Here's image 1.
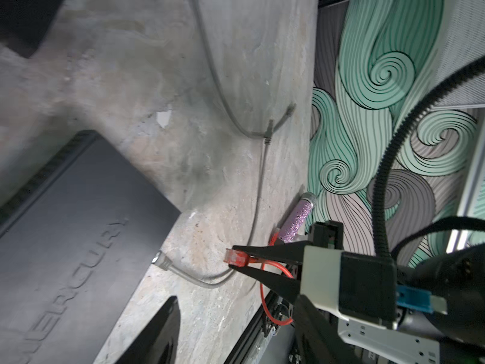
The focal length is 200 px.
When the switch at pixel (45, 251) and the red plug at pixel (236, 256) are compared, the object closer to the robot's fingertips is the red plug.
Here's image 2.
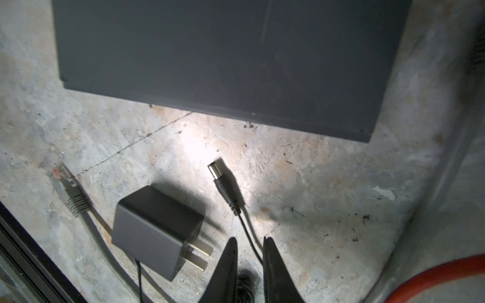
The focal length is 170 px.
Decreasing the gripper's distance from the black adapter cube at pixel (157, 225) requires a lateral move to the left.
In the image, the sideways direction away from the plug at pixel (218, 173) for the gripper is right.
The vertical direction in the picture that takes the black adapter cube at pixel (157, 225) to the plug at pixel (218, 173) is up.
